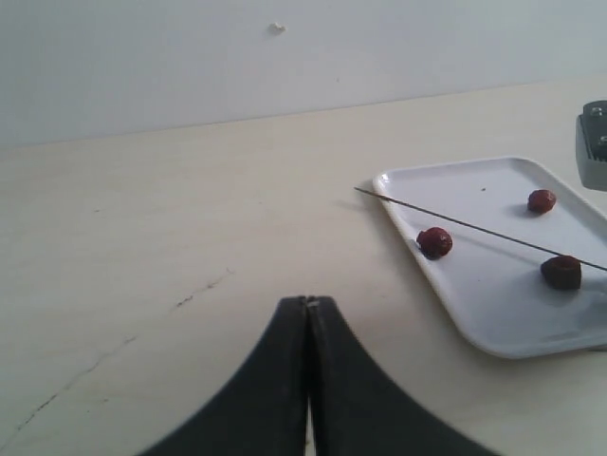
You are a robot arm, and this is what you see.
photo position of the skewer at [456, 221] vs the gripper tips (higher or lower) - Higher.
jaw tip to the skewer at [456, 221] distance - 36.8 cm.
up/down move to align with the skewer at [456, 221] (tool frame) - Down 10.1 cm.
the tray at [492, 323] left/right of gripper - Right.
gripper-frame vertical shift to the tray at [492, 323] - Down 13.1 cm.
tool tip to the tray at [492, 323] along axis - 19.5 cm.
